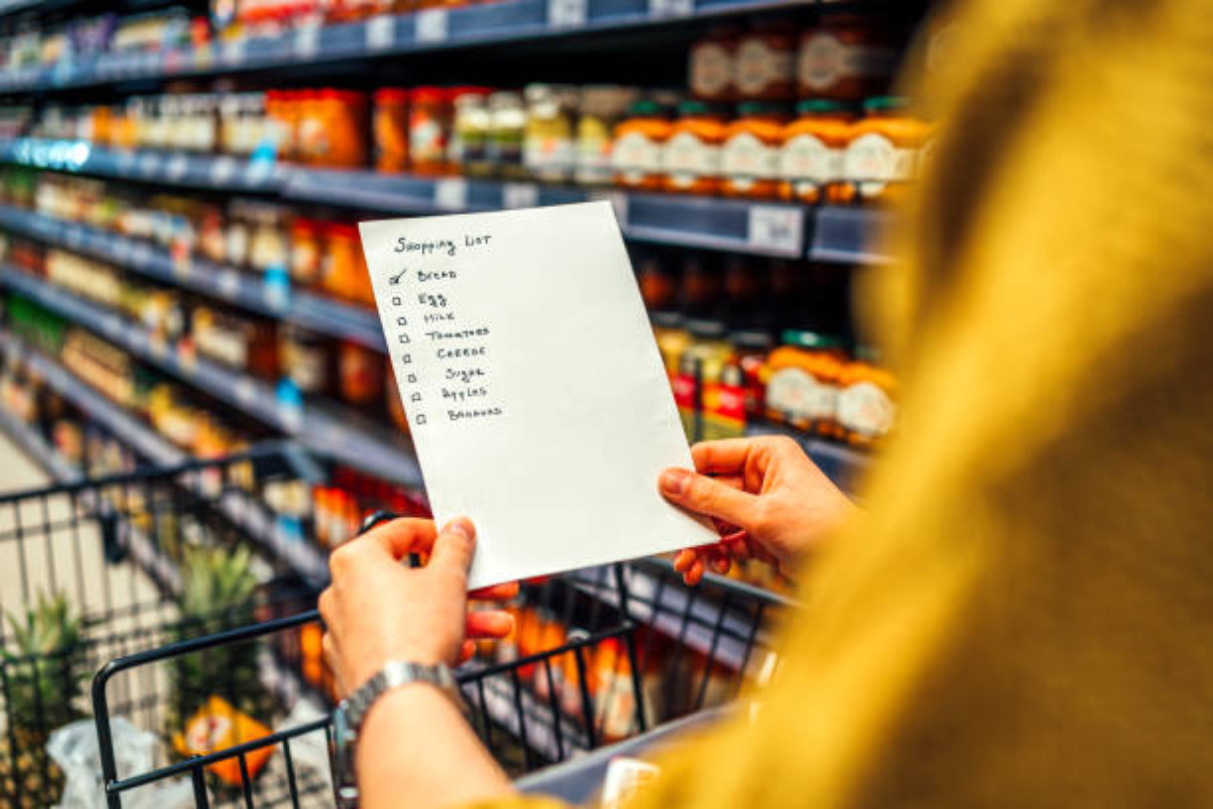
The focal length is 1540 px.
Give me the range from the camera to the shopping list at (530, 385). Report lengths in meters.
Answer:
Its depth is about 0.952 m.
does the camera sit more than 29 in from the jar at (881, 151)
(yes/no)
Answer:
yes
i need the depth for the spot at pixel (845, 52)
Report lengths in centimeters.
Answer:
I'd estimate 169.7 cm.
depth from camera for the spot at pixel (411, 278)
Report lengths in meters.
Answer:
Estimated at 0.947 m.
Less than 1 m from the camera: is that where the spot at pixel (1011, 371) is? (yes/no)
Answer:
yes
